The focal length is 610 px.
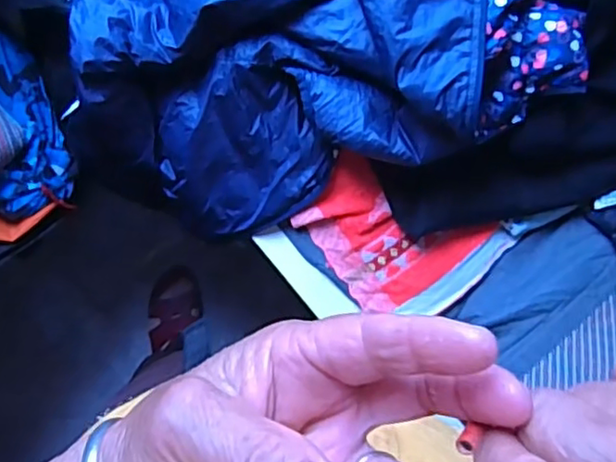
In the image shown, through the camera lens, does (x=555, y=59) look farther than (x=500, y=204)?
No

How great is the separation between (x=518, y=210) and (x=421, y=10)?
29.4 centimetres

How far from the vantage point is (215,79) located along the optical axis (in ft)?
2.13

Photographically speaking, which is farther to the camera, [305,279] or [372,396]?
[305,279]

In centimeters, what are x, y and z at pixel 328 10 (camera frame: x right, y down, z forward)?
(2.0, -23.2, 61.9)

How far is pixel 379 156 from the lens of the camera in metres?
0.65

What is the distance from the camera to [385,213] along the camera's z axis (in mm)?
742

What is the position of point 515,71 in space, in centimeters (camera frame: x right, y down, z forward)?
(21.6, -17.0, 64.2)

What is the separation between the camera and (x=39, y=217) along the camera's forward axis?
81.3 centimetres

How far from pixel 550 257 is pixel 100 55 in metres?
0.59

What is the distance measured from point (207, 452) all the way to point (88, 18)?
0.54m

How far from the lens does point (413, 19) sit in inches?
22.92

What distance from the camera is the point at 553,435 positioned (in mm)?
185

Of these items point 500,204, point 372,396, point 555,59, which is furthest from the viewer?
point 500,204

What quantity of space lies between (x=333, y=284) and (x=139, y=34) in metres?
0.38

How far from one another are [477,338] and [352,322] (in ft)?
0.14

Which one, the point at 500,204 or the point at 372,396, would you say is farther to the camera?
the point at 500,204

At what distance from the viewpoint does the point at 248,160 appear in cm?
71.3

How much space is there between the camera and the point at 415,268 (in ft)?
2.53

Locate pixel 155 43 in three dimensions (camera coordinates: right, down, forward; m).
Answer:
(-0.162, -0.198, 0.616)

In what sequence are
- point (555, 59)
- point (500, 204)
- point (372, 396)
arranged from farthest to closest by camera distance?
point (500, 204) > point (555, 59) > point (372, 396)

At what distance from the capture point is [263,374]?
21.9 centimetres

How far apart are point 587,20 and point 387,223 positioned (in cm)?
31.6
